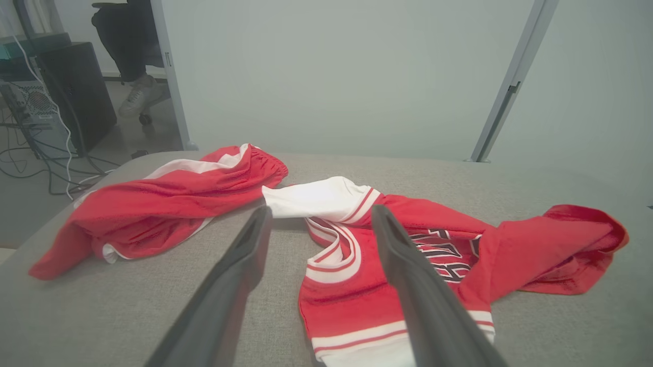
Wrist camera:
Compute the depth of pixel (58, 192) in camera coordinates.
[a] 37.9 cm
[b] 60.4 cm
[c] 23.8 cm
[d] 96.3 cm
d
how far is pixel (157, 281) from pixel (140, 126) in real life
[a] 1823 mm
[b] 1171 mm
a
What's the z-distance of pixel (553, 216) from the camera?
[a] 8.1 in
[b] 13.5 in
b
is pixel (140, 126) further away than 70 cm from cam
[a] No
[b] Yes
b
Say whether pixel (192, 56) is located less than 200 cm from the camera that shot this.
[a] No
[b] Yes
b
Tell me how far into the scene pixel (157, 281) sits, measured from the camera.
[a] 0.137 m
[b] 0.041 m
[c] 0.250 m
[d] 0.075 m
c
